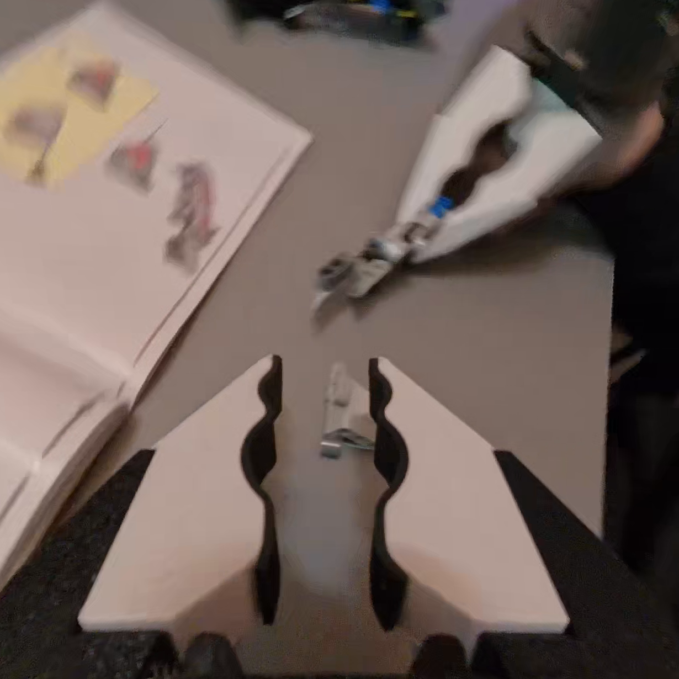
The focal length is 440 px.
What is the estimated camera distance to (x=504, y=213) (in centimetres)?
24.0

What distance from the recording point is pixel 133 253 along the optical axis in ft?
0.63

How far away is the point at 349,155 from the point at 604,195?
183mm

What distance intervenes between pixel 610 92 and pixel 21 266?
268 millimetres

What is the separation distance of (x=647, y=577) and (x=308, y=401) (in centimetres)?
19.4

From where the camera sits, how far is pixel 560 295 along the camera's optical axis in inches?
12.09

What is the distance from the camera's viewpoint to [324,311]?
221mm

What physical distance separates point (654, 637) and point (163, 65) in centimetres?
30.8

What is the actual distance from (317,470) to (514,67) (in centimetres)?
21.6

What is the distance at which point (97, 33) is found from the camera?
10.00 inches

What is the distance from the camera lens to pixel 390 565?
0.07m

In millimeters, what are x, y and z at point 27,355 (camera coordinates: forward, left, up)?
(146, 104, -7)

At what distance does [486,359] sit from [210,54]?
23.6 cm

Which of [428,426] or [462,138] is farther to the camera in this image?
[462,138]

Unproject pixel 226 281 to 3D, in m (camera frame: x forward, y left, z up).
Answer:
(0.207, 0.052, 0.024)

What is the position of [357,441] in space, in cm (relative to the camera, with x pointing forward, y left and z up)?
(18.5, -0.8, -4.5)

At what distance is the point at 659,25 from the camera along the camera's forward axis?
0.24 metres

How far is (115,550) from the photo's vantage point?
6.8 centimetres

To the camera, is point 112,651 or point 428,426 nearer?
point 112,651

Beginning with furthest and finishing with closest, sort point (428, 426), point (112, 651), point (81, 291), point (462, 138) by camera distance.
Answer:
point (462, 138) > point (81, 291) > point (428, 426) > point (112, 651)

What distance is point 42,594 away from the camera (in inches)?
2.36

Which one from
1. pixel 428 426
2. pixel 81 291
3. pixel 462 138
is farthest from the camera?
pixel 462 138
